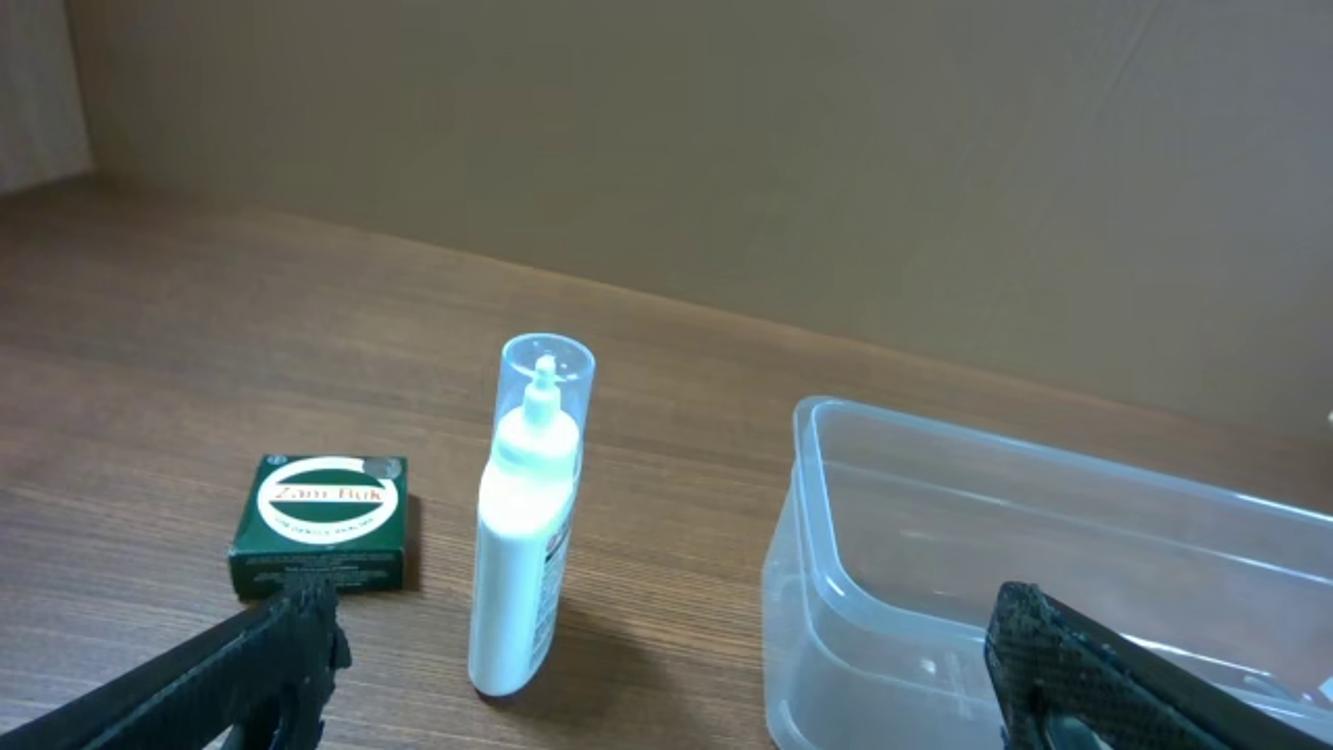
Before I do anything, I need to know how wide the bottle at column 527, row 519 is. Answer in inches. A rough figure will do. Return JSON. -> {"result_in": 1}
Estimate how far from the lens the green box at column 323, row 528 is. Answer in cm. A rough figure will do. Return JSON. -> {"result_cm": 28}
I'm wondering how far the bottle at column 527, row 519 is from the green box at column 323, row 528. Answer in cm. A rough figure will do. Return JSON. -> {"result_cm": 12}
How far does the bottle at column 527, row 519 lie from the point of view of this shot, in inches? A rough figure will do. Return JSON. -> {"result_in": 8}
